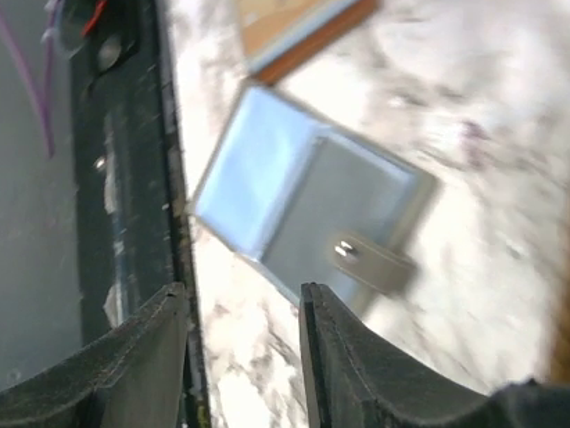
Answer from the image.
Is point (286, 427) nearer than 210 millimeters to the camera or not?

no

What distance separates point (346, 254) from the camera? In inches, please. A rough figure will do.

11 inches

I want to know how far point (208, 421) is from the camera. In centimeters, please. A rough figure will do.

36 centimeters

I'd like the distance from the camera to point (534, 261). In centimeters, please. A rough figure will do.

24 centimeters

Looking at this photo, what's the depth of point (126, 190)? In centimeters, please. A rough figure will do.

45 centimeters

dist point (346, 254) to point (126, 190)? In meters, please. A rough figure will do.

0.25 meters

